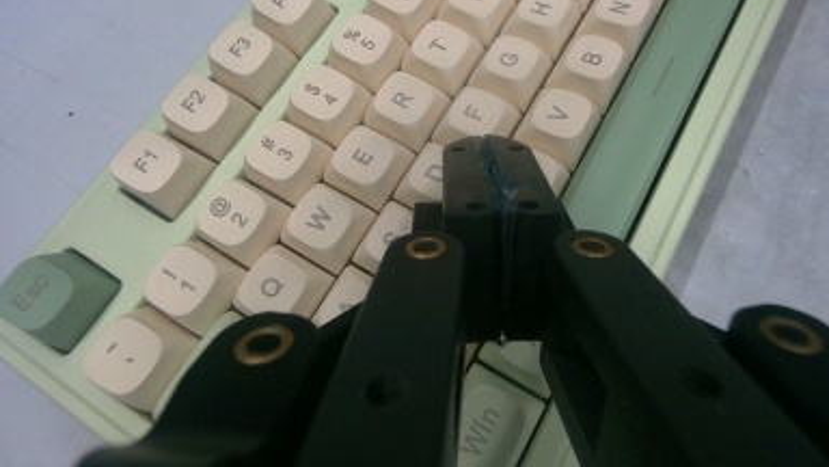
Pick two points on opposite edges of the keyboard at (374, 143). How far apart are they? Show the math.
Physical size ≈ 20.8 cm
Edge pixels: (38, 249), (775, 18)
Apparent size = √((775 - 38)² + (249 - 18)²) = 772 px
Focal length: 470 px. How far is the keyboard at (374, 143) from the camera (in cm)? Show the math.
Distance = focal length · physical size / apparent size = 470 · 20.8 / 772 = 12.7 cm
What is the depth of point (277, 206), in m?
0.114
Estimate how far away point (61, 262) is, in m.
0.110
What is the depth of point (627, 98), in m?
0.118
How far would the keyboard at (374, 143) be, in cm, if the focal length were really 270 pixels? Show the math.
Distance = focal length · physical size / apparent size = 270 · 20.8 / 772 = 7.3 cm
